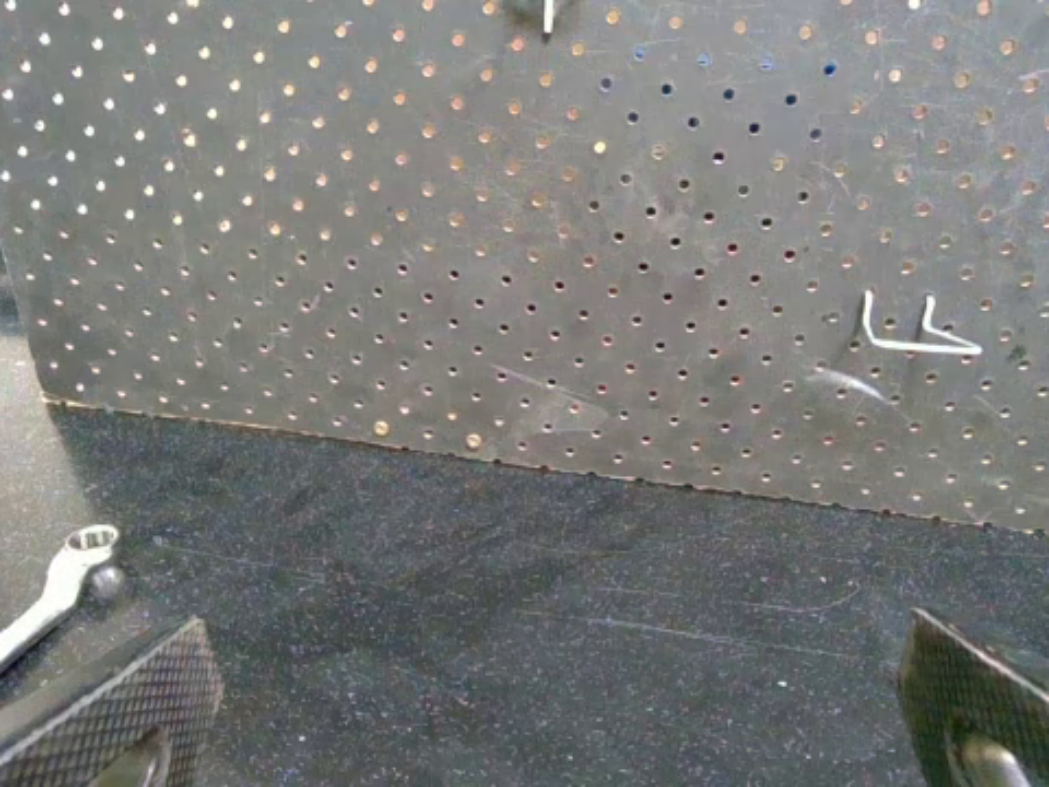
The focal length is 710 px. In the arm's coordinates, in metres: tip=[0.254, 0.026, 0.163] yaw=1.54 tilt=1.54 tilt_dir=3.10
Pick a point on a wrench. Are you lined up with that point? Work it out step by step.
Wrench: at (86, 549)
Where the gripper would land if lowered vertically: below the image
Error right in the image ≈ -0.202 m
Error up in the image ≈ 0.164 m
Image right, in the arm's axes = (cos(yaw), sin(yaw)) = (cos(1.54), sin(1.54)) = (0.031, 1.000)
Image up, in the arm's axes = (-sin(yaw), cos(yaw)) = (-1.000, 0.031)
Move = error right * image right + error up * image up = -0.202 * (0.031, 1.000) + 0.164 * (-1.000, 0.031) = (-0.170, -0.197) m
New position = tip + move = (0.254, 0.026) + (-0.170, -0.197) = (0.084, -0.171) m
Length of the move = sqrt((-0.170)^2 + (-0.197)^2) = 0.260 m
Lined up (within 0.02 m)? 0.260 >= 0.02, so no
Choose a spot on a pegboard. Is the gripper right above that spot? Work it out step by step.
Pegboard: at (392, 221)
Where the gripper would land if lowered vertically: below the image
Error right in the image ≈ -0.086 m
Error up in the image ≈ 0.266 m
Image right, in the arm's axes = (cos(yaw), sin(yaw)) = (cos(1.54), sin(1.54)) = (0.031, 1.000)
Image up, in the arm's axes = (-sin(yaw), cos(yaw)) = (-1.000, 0.031)
Move = error right * image right + error up * image up = -0.086 * (0.031, 1.000) + 0.266 * (-1.000, 0.031) = (-0.269, -0.078) m
New position = tip + move = (0.254, 0.026) + (-0.269, -0.078) = (-0.015, -0.052) m
Length of the move = sqrt((-0.269)^2 + (-0.078)^2) = 0.280 m
Lined up (within 0.02 m)? 0.280 >= 0.02, so no
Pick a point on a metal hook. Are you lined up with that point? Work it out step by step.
Metal hook: at (960, 348)
Where the gripper would land if lowered vertically: below the image
Error right in the image ≈ 0.185 m
Error up in the image ≈ 0.241 m
Image right, in the arm's axes = (cos(yaw), sin(yaw)) = (cos(1.54), sin(1.54)) = (0.031, 1.000)
Image up, in the arm's axes = (-sin(yaw), cos(yaw)) = (-1.000, 0.031)
Move = error right * image right + error up * image up = 0.185 * (0.031, 1.000) + 0.241 * (-1.000, 0.031) = (-0.235, 0.192) m
New position = tip + move = (0.254, 0.026) + (-0.235, 0.192) = (0.019, 0.218) m
Length of the move = sqrt((-0.235)^2 + 0.192^2) = 0.303 m
Lined up (within 0.02 m)? 0.303 >= 0.02, so no
